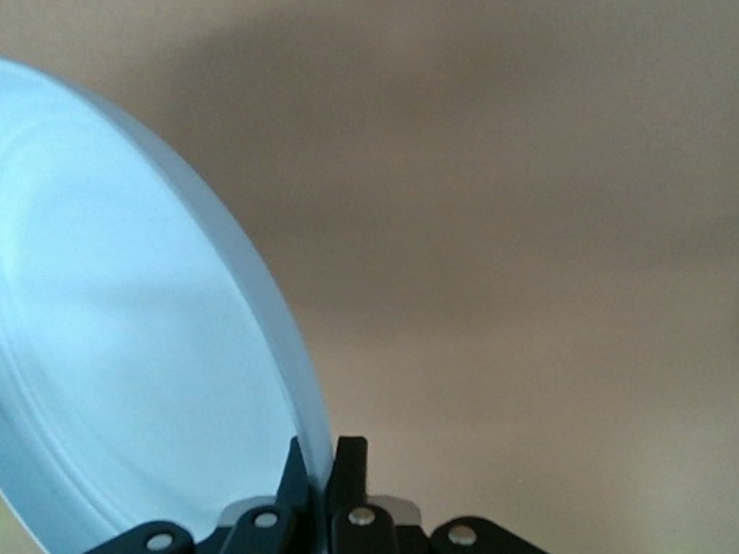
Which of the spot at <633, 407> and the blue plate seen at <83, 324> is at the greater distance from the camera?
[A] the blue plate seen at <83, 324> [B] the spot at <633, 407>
B

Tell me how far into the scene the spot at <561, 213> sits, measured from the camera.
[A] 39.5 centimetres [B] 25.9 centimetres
A

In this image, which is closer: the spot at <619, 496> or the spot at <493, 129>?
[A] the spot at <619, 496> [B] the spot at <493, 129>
B

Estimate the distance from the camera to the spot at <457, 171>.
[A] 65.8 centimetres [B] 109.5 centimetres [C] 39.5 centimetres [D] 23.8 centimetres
C

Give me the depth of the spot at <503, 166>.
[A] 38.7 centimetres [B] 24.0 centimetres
A

